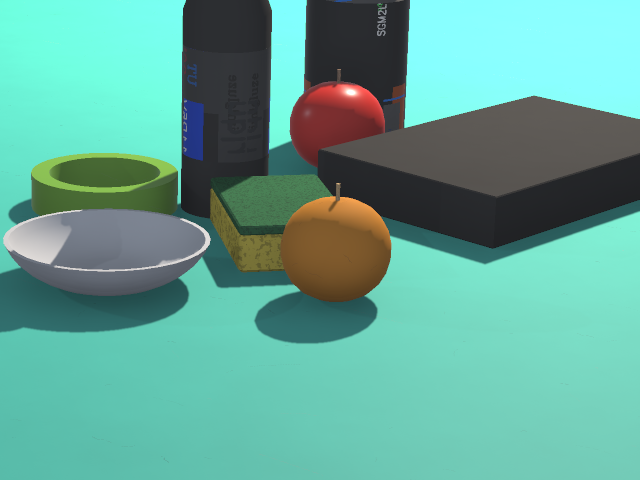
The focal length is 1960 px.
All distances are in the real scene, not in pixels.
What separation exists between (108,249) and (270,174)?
0.759 ft

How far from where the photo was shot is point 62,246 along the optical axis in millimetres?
1228

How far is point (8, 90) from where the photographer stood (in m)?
1.664

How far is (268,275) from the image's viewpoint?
121.9cm

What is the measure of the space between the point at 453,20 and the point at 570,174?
0.708 m

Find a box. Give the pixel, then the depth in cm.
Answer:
(493, 170), 133.5 cm

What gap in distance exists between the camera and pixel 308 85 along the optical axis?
4.949ft

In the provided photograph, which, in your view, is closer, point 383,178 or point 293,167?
point 383,178

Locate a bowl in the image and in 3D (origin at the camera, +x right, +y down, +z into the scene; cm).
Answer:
(106, 249), at (-13.5, 0.6, 123.7)

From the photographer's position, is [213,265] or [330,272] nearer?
[330,272]

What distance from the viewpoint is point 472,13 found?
2055 mm

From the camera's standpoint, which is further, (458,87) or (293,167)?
(458,87)

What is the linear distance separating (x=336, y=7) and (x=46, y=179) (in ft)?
0.919

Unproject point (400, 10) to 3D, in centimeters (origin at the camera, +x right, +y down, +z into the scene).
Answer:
(6.1, -17.4, 148.3)

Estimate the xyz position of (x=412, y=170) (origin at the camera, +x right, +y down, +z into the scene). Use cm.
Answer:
(6.3, -4.7, 132.9)

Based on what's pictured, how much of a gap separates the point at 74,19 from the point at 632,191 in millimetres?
757

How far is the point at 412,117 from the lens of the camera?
5.307ft

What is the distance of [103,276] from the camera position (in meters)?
1.135

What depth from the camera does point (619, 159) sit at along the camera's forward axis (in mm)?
1374
